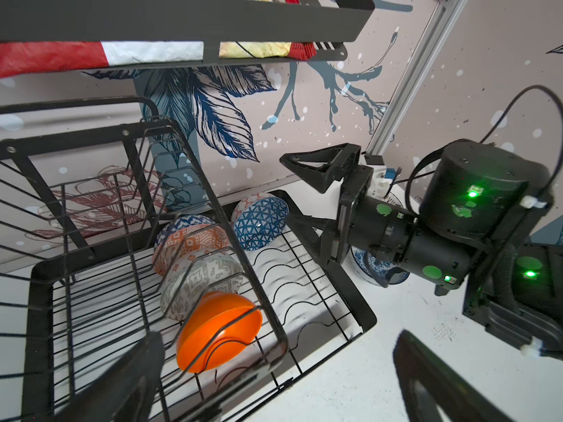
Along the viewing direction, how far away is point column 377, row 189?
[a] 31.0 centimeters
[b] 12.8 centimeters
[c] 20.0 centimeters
[a] 31.0 centimeters
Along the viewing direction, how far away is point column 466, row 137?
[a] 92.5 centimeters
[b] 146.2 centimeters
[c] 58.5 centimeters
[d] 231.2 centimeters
[c] 58.5 centimeters
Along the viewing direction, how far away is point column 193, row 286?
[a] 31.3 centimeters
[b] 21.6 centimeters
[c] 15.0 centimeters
[a] 31.3 centimeters
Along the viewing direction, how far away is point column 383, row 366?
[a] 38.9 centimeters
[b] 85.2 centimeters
[a] 38.9 centimeters
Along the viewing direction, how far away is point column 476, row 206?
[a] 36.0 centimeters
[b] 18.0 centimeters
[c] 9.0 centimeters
[b] 18.0 centimeters
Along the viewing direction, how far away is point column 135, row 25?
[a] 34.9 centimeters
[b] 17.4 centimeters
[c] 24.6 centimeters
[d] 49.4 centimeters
[b] 17.4 centimeters
